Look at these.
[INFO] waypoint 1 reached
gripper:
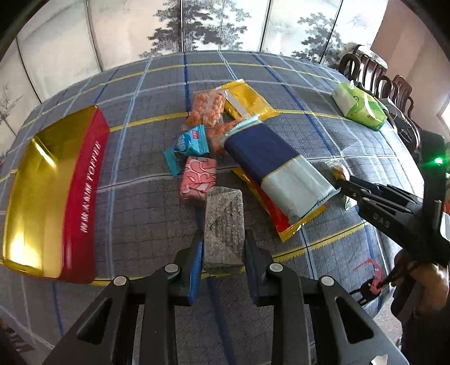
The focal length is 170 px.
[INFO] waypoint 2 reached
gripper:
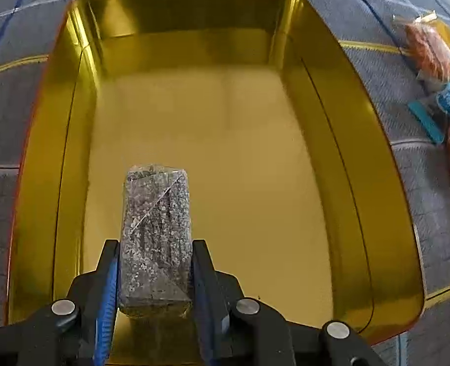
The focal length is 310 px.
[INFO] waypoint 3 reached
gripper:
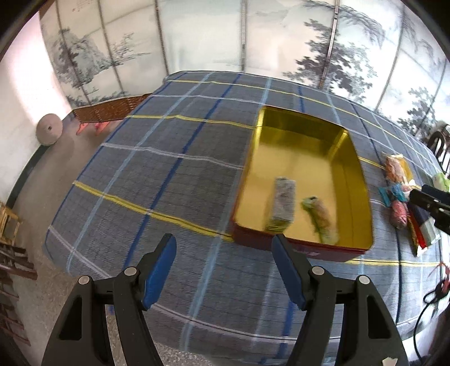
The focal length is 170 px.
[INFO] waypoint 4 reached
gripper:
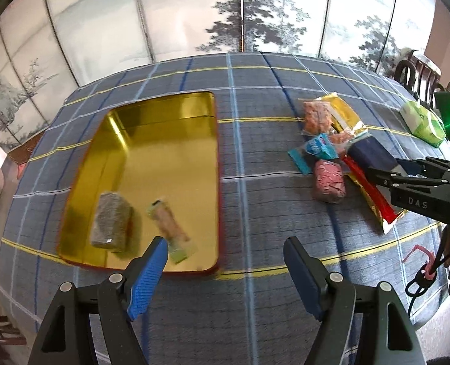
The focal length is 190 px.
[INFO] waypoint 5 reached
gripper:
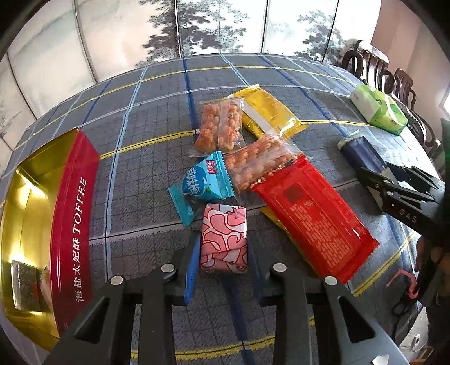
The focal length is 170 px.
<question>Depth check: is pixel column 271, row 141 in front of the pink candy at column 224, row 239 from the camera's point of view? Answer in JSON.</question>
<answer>{"estimate": false}</answer>
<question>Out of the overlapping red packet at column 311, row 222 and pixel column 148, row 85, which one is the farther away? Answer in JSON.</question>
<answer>{"estimate": "pixel column 148, row 85"}</answer>
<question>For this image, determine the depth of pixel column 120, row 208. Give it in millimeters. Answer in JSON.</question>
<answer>{"estimate_mm": 144}</answer>
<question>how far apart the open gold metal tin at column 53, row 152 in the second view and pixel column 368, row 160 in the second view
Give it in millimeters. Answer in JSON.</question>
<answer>{"estimate_mm": 173}</answer>
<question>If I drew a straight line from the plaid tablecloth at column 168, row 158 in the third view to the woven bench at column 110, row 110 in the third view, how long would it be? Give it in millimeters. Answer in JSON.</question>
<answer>{"estimate_mm": 1573}</answer>
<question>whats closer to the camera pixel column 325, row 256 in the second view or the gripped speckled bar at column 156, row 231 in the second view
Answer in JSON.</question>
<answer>{"estimate": "gripped speckled bar at column 156, row 231 in the second view"}</answer>
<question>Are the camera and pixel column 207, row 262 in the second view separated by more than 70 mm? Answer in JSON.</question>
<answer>{"estimate": true}</answer>
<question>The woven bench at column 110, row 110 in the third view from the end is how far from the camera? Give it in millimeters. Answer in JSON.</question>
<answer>{"estimate_mm": 1256}</answer>
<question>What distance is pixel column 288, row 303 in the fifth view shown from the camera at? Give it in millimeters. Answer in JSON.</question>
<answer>{"estimate_mm": 52}</answer>
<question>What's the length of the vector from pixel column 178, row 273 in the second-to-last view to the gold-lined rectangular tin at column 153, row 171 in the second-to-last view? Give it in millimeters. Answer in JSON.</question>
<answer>{"estimate_mm": 149}</answer>
